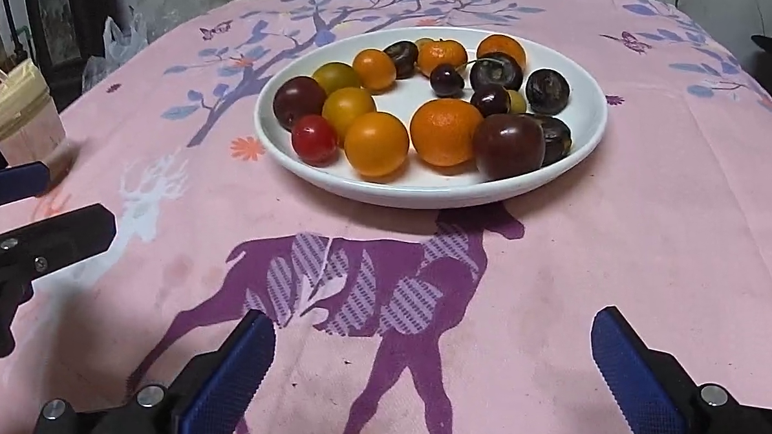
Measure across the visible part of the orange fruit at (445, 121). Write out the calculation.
Real span ≈ 4.2 cm
Edge pixels: (434, 166), (452, 98)
Span in the image = √((452 − 434)² + (166 − 98)²) = 70 px
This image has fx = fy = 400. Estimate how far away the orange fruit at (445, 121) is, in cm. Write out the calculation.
Depth = focal length × real span / span in the image = 400 × 4.2 / 70 = 24.0 cm
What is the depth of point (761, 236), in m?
0.190
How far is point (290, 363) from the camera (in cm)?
15.9
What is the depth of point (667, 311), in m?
0.166
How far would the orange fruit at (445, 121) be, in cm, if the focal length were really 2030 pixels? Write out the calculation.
Depth = focal length × real span / span in the image = 2030 × 4.2 / 70 = 121.8 cm
